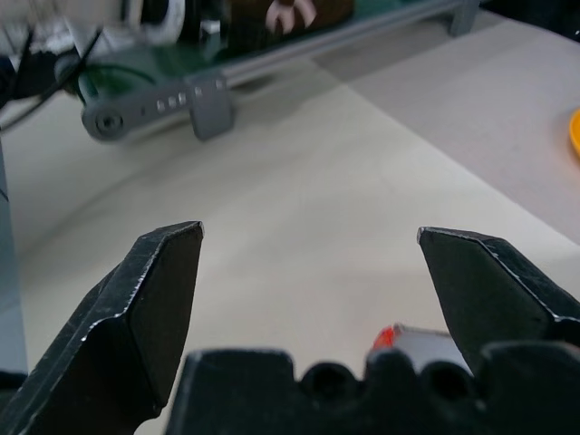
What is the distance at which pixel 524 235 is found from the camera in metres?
0.266

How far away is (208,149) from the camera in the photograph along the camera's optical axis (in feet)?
1.160

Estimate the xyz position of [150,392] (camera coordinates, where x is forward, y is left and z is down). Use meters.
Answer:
(0.065, 0.025, 0.032)

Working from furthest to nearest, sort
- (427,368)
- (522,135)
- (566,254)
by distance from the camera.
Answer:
1. (522,135)
2. (566,254)
3. (427,368)

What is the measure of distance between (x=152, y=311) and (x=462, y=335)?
0.069 m

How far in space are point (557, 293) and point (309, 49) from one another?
1.336ft

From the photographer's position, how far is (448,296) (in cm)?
9.0

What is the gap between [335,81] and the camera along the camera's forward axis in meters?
0.436

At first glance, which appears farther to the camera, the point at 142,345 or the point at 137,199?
the point at 137,199

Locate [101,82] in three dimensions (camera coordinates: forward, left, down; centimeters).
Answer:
(34.5, 17.8, -13.0)

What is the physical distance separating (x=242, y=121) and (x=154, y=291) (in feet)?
1.106

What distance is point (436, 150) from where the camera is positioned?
0.341 m

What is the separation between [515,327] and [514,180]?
0.295 metres

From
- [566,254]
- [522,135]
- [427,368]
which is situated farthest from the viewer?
[522,135]

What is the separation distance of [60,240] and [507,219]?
357mm

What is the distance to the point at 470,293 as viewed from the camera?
79mm

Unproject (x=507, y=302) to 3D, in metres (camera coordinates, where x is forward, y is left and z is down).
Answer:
(0.068, -0.043, 0.016)

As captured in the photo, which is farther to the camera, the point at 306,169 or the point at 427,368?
the point at 306,169

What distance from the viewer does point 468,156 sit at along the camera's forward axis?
33.7 centimetres

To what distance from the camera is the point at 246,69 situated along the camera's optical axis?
381mm

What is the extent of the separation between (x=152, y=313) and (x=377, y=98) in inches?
15.73

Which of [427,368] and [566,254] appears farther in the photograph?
[566,254]

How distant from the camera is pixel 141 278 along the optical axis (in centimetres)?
6.5
